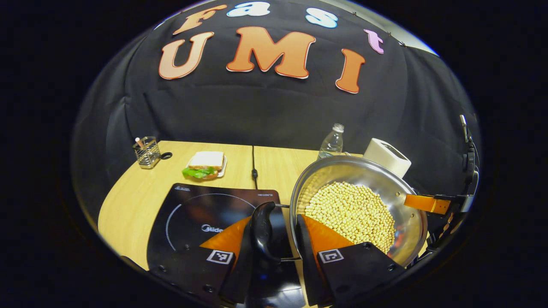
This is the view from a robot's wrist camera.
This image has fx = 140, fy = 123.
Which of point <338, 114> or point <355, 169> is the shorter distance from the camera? point <355, 169>
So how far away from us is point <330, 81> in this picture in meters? 0.528
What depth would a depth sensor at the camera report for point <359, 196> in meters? 0.234
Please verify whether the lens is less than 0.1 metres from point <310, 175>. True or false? False
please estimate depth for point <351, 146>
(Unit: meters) 0.745
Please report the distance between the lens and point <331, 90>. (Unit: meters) 0.556
